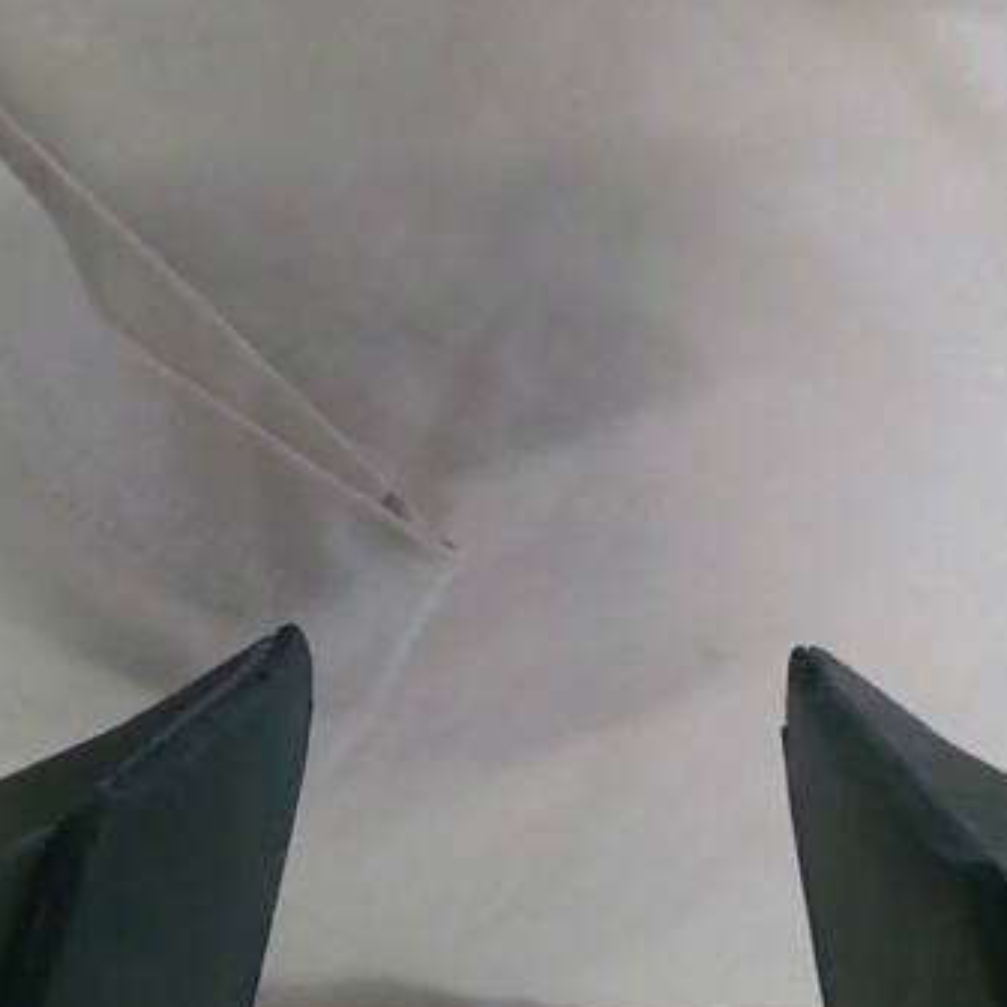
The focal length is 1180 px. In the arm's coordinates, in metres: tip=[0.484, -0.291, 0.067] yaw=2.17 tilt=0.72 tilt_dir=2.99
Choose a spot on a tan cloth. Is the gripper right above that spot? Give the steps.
Tan cloth: pixel (651, 190)
Where the gripper would land: (407, 546)
Gap right in the image ≈ 0.042 m
Gap up in the image ≈ 0.053 m
Image right, in the arm's axes = (cos(yaw), sin(yaw)) = (cos(2.17), sin(2.17)) = (-0.564, 0.826)
Image up, in the arm's axes = (-sin(yaw), cos(yaw)) = (-0.826, -0.564)
Move = gap right × image right + gap up × image up = 0.042 × (-0.564, 0.826) + 0.053 × (-0.826, -0.564) = (-0.067, 0.005) m
Goal = tip + move = (0.484, -0.291) + (-0.067, 0.005) = (0.417, -0.286) m
Distance to move = √((-0.067)² + 0.005²) = 0.067 m
Lined up (within 0.02 m)? 0.067 ≥ 0.02, so no
